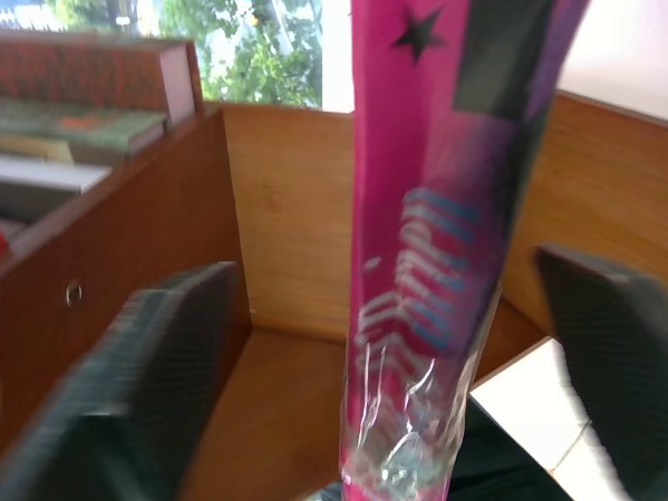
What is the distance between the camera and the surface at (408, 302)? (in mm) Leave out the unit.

83

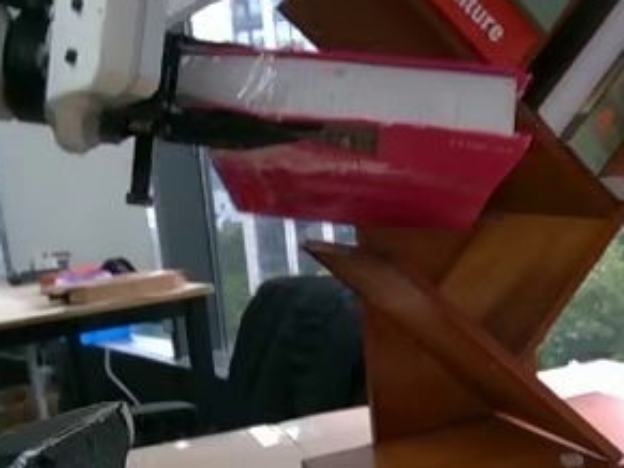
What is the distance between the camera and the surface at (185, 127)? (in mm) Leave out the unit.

376

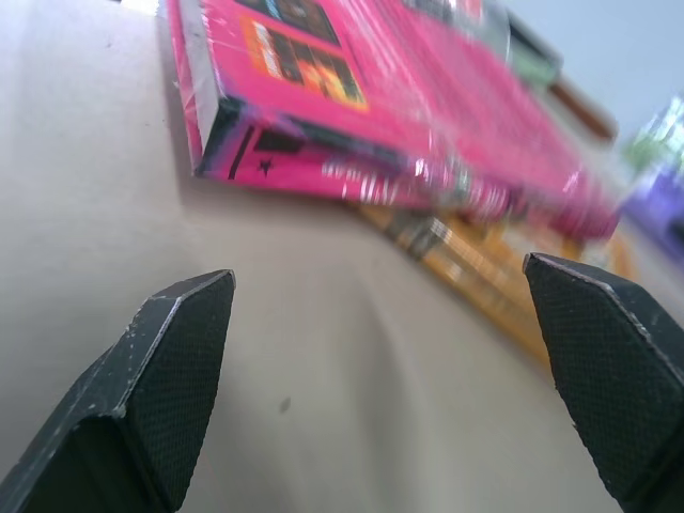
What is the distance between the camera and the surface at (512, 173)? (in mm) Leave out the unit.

196

